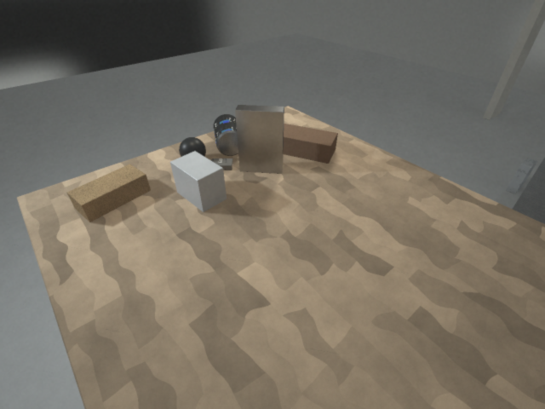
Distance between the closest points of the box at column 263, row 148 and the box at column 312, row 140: 0.060 m
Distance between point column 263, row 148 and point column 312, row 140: 0.144 m
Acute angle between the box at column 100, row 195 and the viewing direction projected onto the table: 40°
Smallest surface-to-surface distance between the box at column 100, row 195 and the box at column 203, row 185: 0.063 m
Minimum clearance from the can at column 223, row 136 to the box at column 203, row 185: 0.110 m
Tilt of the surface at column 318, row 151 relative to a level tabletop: 90°
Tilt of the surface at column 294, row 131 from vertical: 90°
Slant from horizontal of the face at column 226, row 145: 90°
